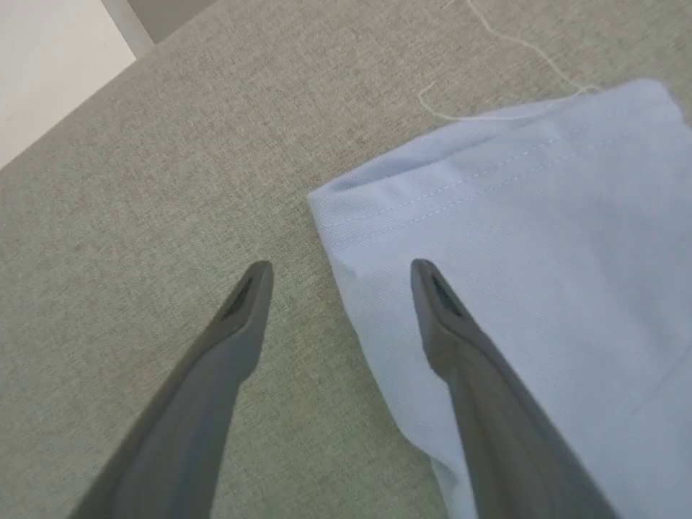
The depth of the point at (525, 323) is 12.9 cm.
The distance from the camera to the white panel at (26, 65) comes out to 37.0 cm.
The z-distance from the camera to the point at (623, 413) is 12.7 cm.
The camera sees the point at (65, 63) at a depth of 36.8 cm.
Of the point at (460, 339) and the point at (498, 132), nearest the camera position is the point at (460, 339).
The distance from the camera to the point at (375, 305) comes out to 12.9 cm.
From the lens, the point at (103, 67) is about 36.5 cm away.
The white panel at (26, 65) lies at a distance from the point at (103, 67) of about 10.5 cm.
